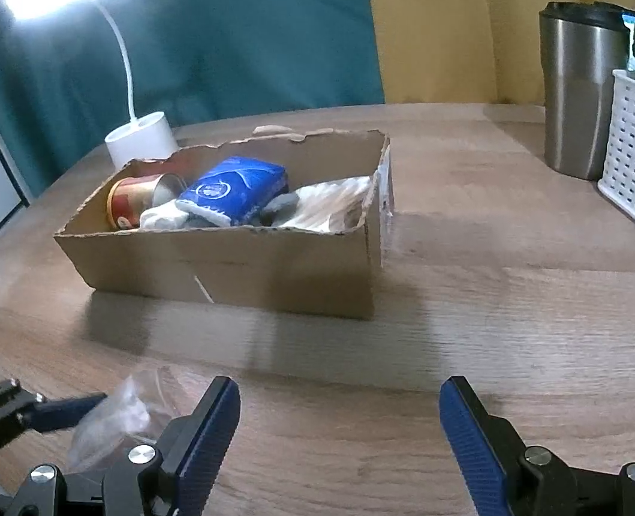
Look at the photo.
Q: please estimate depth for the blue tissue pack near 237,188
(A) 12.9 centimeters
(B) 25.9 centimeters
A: B
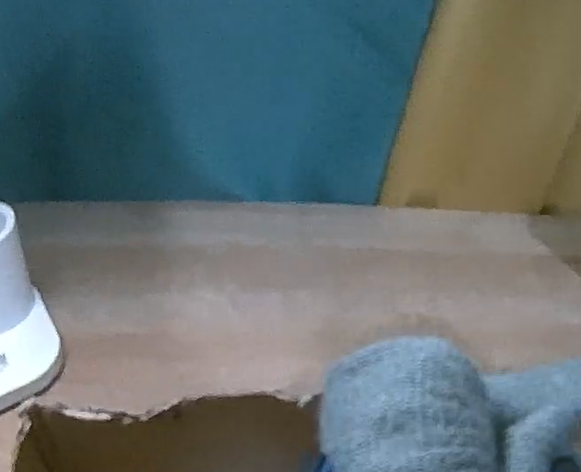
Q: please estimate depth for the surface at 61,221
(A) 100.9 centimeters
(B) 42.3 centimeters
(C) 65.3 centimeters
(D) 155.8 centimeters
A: B
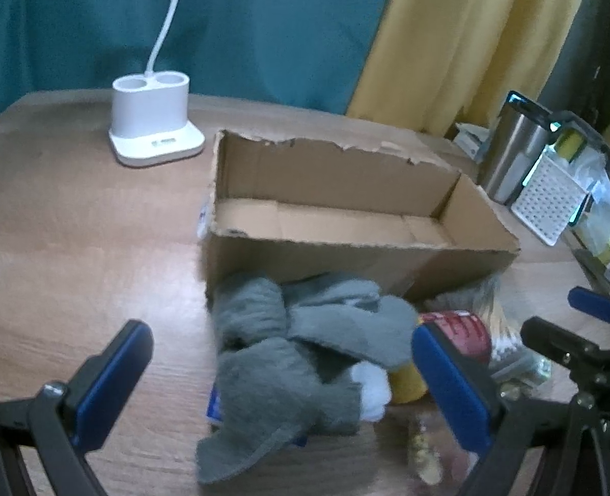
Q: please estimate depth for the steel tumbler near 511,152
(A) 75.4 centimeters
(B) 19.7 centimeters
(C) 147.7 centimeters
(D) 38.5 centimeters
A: D
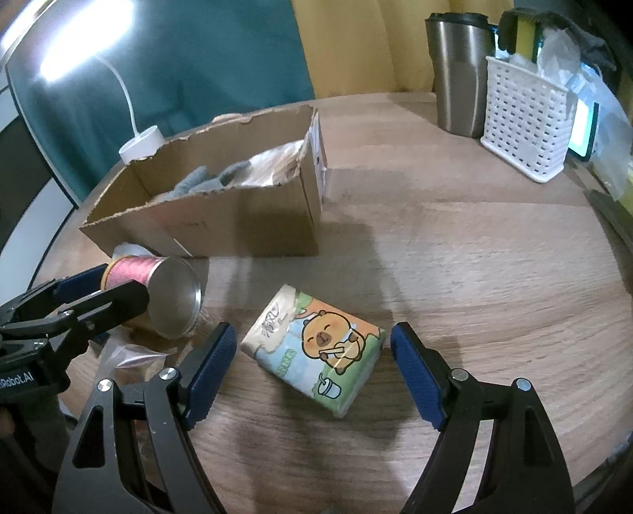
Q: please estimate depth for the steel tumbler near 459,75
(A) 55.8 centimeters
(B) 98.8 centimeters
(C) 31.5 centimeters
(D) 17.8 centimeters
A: D
